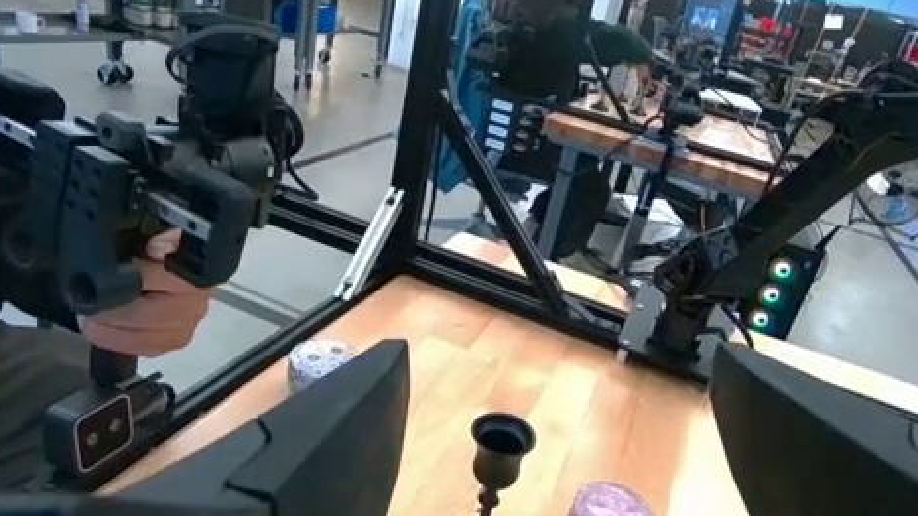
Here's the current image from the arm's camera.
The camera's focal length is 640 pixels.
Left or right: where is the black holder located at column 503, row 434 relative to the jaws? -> left
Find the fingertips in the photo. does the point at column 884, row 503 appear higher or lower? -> lower
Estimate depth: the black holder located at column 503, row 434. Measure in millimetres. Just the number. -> 320
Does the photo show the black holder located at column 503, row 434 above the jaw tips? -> no
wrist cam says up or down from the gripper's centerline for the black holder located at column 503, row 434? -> down
